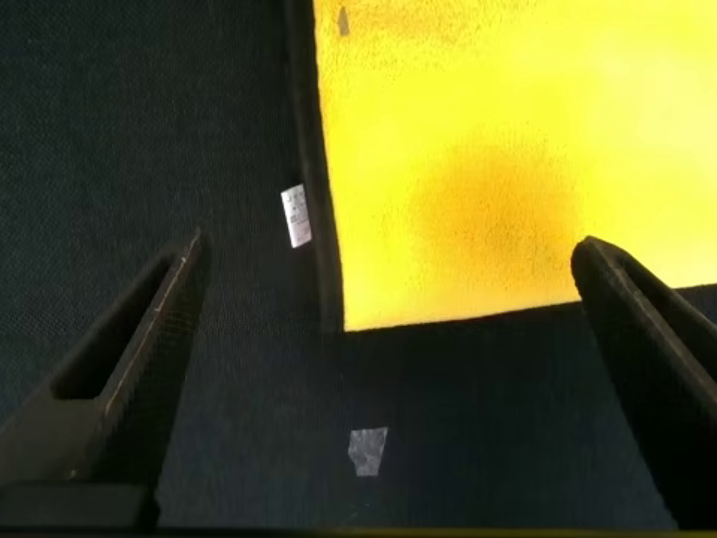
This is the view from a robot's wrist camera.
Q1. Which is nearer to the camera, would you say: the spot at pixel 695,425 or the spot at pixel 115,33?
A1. the spot at pixel 695,425

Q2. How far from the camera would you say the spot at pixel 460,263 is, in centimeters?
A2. 19.5 cm

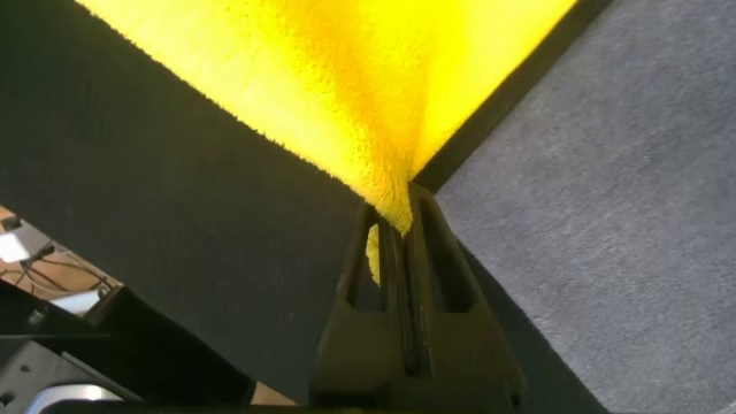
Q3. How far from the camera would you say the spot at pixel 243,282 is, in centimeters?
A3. 22.5 cm

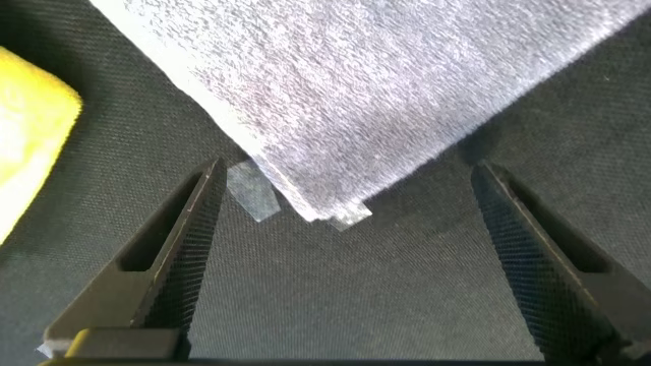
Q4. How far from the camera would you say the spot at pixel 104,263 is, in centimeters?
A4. 17.4 cm

